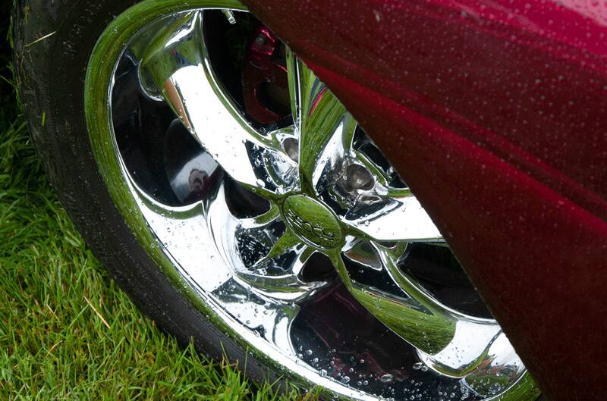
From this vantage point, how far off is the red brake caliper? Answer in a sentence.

The depth at the red brake caliper is 116.7 centimeters.

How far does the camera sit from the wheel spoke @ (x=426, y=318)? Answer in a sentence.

The depth at the wheel spoke @ (x=426, y=318) is 110.6 centimeters.

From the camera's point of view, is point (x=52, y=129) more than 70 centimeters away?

yep

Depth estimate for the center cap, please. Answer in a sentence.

Seen from the camera, the center cap lies at a depth of 105.5 centimeters.

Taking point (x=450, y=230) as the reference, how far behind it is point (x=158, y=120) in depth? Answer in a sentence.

In this image, point (x=158, y=120) is behind point (x=450, y=230) by roughly 34.4 centimeters.

